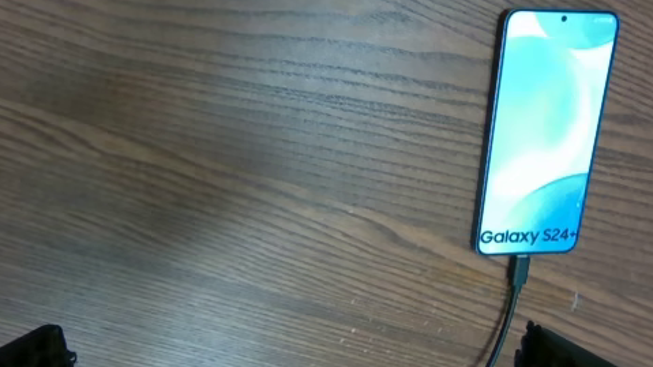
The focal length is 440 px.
The actual length of the phone located at (552,66) is close to 6.1 inches.
